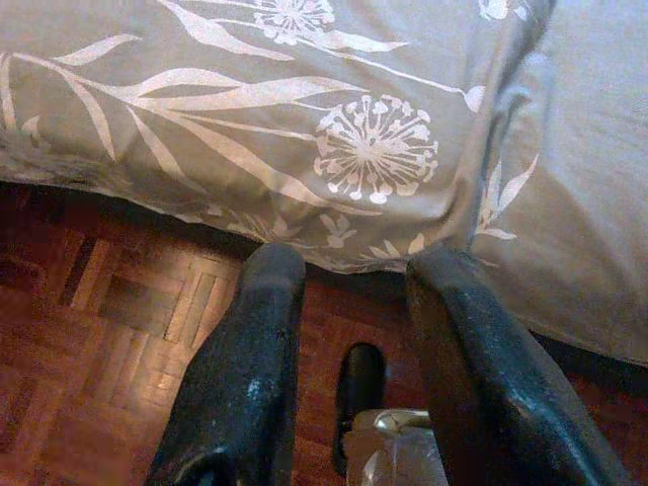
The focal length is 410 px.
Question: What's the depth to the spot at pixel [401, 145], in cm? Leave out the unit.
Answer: 25.4

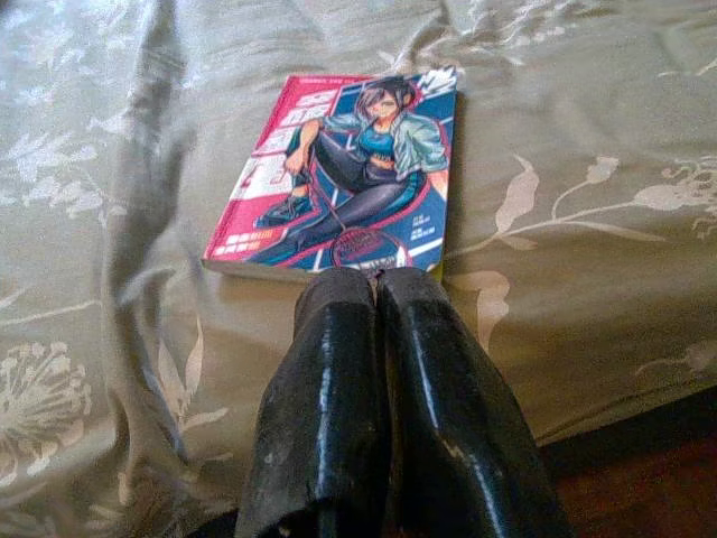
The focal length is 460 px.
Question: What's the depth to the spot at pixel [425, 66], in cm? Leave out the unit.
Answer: 36.2

